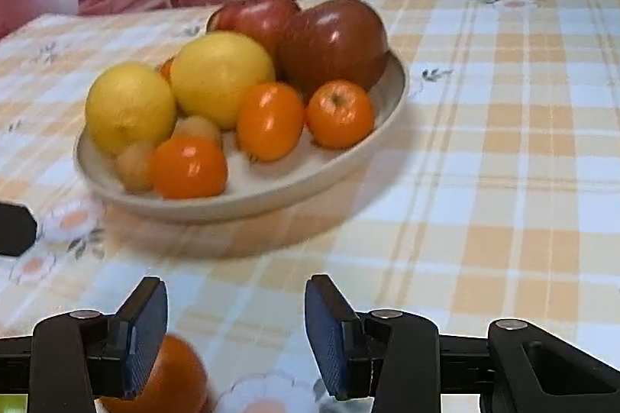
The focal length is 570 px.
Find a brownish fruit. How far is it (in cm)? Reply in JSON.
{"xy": [334, 40], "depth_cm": 29.9}
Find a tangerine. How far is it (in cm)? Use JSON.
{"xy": [185, 167], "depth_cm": 27.3}
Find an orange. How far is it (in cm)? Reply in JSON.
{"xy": [266, 129], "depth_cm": 28.9}
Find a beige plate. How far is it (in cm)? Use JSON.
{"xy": [253, 198], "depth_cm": 24.9}
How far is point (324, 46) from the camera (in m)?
0.30
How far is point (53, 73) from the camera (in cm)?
53.7
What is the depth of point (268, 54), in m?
0.34
